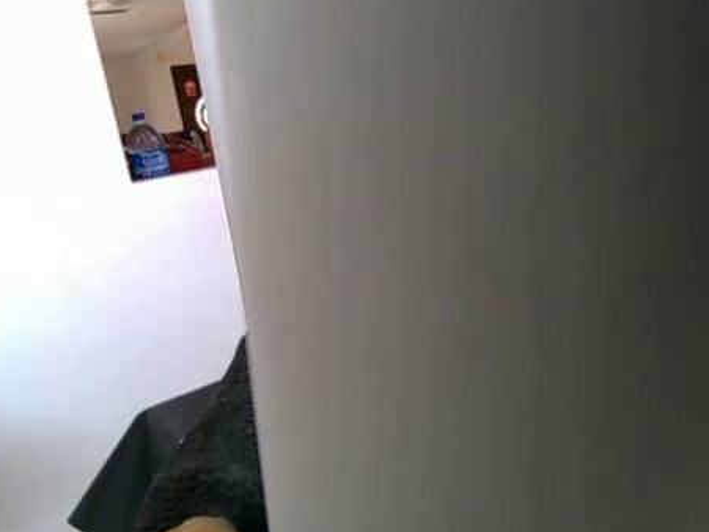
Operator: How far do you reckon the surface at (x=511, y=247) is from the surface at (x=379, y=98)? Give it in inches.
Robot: 0.6 in.
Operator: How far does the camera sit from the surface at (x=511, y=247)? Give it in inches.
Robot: 1.8 in.
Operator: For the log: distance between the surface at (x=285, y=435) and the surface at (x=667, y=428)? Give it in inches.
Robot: 1.3 in.
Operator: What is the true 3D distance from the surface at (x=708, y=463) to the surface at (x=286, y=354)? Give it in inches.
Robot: 1.5 in.
